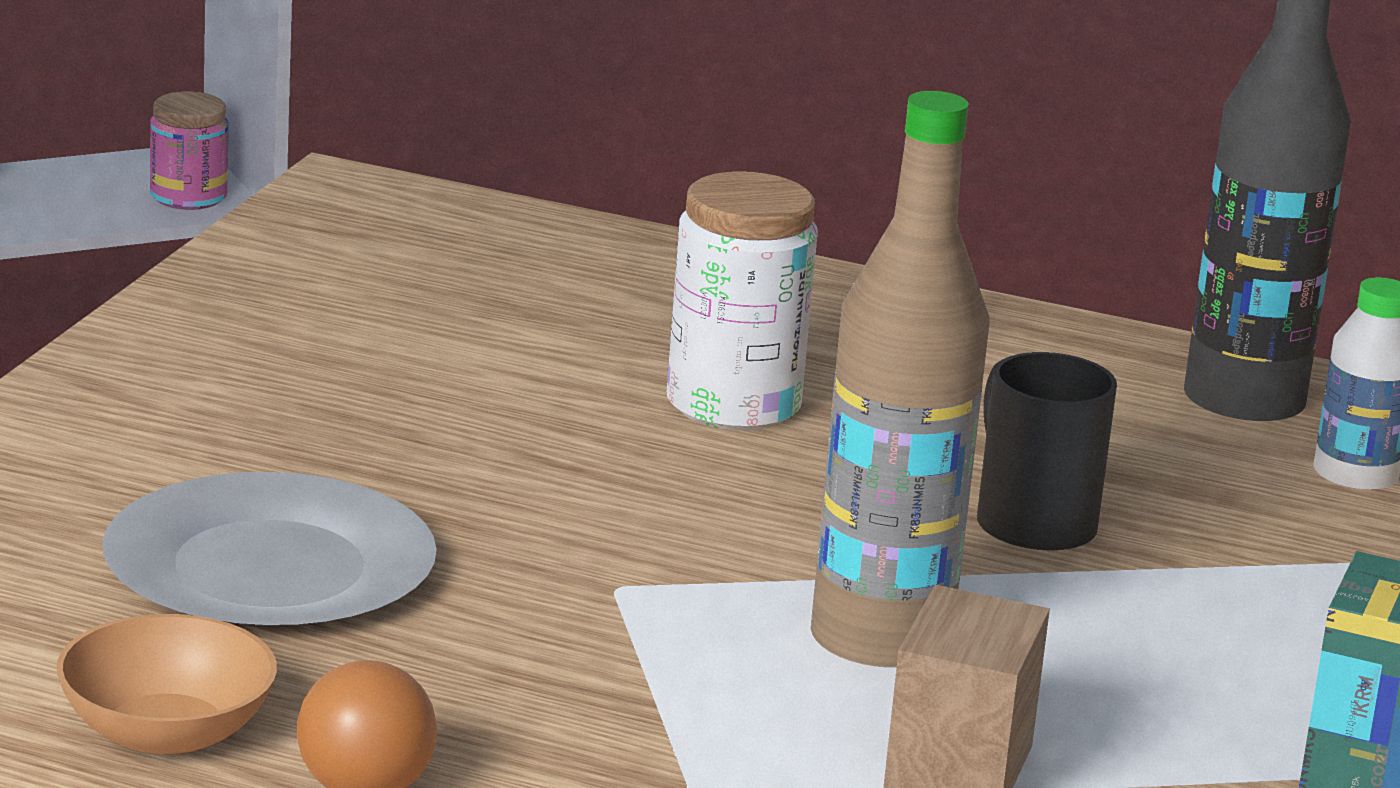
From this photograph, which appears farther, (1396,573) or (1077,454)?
(1077,454)

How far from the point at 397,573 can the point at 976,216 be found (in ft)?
9.392

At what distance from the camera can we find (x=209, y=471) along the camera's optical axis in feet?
6.657

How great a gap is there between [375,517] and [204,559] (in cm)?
10.0

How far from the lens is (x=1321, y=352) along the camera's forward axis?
4379 millimetres

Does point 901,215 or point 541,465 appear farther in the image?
point 541,465

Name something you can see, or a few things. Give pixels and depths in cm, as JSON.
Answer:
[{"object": "block", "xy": [966, 692], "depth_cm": 172.9}, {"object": "bowl", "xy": [166, 680], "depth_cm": 179.5}]

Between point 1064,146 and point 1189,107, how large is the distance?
27.8 centimetres

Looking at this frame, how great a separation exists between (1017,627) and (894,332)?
16.2 centimetres

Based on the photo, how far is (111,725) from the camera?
1.715 m

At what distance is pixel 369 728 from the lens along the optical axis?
66.26 inches

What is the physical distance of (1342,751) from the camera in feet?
5.575

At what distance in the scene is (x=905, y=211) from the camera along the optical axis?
1.800 meters

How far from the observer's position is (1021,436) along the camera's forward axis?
6.535 ft

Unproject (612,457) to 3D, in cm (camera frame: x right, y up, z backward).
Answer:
(-5.1, -3.7, -208.3)

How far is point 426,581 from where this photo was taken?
6.326ft

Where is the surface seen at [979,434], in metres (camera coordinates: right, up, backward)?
(0.167, -0.024, -2.149)

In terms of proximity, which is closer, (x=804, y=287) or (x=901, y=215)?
(x=901, y=215)
